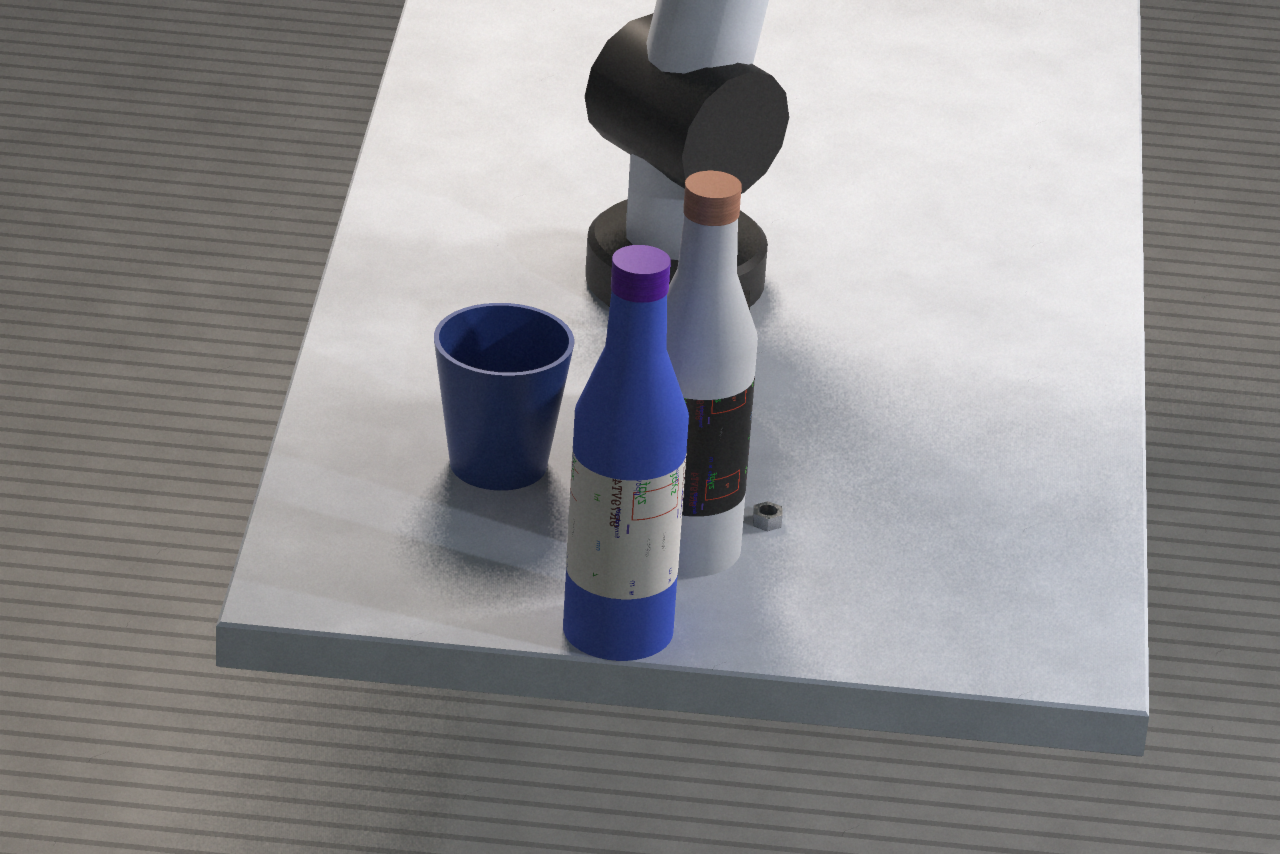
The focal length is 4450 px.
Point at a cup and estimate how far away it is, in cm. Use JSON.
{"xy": [501, 391], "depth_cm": 247.3}
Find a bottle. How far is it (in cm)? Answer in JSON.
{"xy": [712, 373], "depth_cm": 238.6}
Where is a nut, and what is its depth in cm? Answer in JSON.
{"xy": [767, 516], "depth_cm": 249.6}
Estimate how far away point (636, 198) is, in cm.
267.8
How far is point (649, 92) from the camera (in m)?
2.629
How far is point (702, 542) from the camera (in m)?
2.444
